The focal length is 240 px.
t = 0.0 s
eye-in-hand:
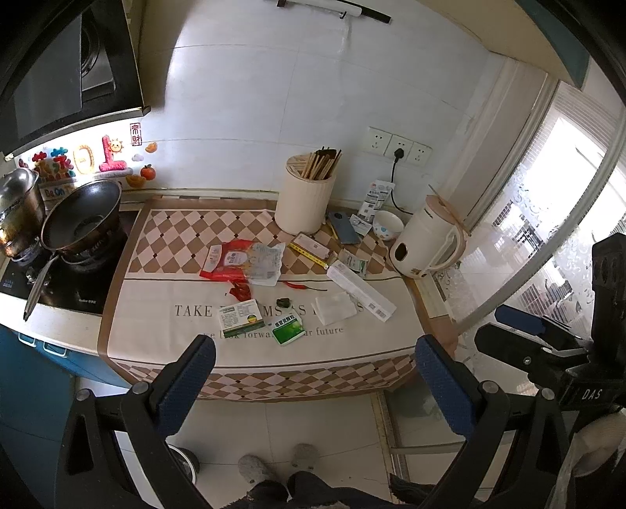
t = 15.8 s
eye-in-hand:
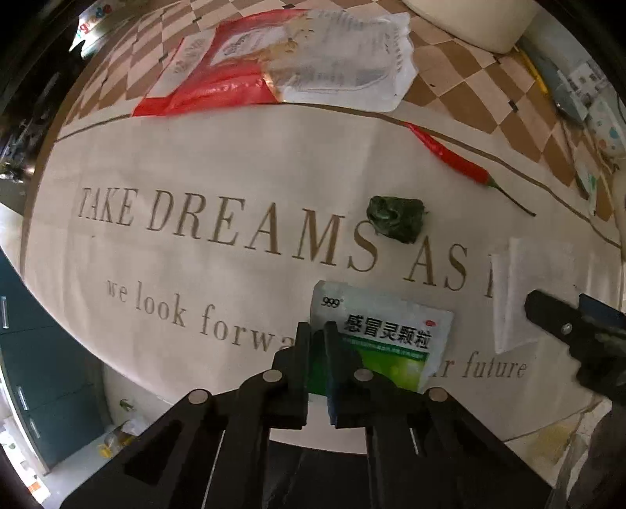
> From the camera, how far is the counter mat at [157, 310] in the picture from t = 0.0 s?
The counter mat at [157, 310] in the picture from t = 0.0 s appears at a camera distance of 46.5 cm.
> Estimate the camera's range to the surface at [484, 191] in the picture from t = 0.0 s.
The picture puts the surface at [484, 191] in the picture from t = 0.0 s at a depth of 62.7 cm.
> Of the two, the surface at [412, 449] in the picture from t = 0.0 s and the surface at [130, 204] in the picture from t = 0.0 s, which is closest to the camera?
Between the surface at [130, 204] in the picture from t = 0.0 s and the surface at [412, 449] in the picture from t = 0.0 s, the nearer to the camera turns out to be the surface at [130, 204] in the picture from t = 0.0 s.
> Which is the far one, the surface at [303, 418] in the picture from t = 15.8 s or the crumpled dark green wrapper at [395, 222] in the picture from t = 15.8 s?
When the surface at [303, 418] in the picture from t = 15.8 s and the crumpled dark green wrapper at [395, 222] in the picture from t = 15.8 s are compared by camera distance, the farther is the crumpled dark green wrapper at [395, 222] in the picture from t = 15.8 s.
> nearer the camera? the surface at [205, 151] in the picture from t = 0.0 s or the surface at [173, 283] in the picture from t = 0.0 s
Depth-wise, of the surface at [205, 151] in the picture from t = 0.0 s and the surface at [173, 283] in the picture from t = 0.0 s, the nearer is the surface at [173, 283] in the picture from t = 0.0 s.
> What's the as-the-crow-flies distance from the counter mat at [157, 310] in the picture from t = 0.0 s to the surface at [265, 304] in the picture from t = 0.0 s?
The actual distance between the counter mat at [157, 310] in the picture from t = 0.0 s and the surface at [265, 304] in the picture from t = 0.0 s is close to 26.9 cm.
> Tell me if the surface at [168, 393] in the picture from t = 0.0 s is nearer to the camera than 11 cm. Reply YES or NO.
YES.
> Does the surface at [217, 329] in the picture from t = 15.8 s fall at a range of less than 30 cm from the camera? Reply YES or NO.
YES.
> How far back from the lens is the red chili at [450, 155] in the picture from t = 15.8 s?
The z-distance from the camera to the red chili at [450, 155] in the picture from t = 15.8 s is 12.0 cm.
